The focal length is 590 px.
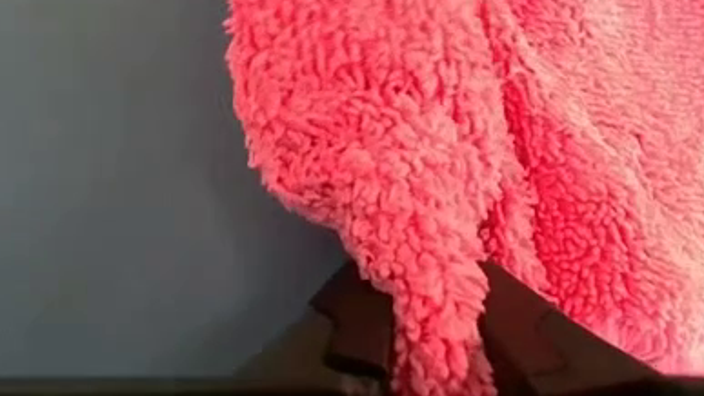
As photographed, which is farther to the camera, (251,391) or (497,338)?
(497,338)

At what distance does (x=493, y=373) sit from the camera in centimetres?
7.2

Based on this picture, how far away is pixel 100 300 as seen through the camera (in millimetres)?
107

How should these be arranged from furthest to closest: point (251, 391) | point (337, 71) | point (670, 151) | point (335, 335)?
point (670, 151)
point (337, 71)
point (335, 335)
point (251, 391)

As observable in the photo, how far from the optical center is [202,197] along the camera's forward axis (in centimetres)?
11.7

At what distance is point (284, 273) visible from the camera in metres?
0.12

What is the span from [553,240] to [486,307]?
51 mm

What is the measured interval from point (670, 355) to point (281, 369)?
0.318 feet

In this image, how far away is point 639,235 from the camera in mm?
124

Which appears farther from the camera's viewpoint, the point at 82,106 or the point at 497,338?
the point at 82,106

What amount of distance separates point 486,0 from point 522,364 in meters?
0.09

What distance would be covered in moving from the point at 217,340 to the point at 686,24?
0.14m

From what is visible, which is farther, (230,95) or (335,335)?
(230,95)

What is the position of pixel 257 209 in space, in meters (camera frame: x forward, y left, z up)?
(0.119, 0.019, -0.002)

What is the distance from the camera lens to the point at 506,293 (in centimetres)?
7.9

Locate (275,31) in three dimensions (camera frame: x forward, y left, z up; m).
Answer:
(0.099, 0.013, 0.029)

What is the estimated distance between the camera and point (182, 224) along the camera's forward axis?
4.51 inches

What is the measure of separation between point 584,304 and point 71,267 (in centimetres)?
9.9

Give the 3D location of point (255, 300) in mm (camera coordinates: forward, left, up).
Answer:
(115, 19, -20)

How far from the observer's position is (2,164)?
107 mm

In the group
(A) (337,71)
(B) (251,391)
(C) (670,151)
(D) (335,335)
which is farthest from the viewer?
(C) (670,151)

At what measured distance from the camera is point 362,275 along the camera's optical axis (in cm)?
8.4

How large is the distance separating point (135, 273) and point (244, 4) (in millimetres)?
53
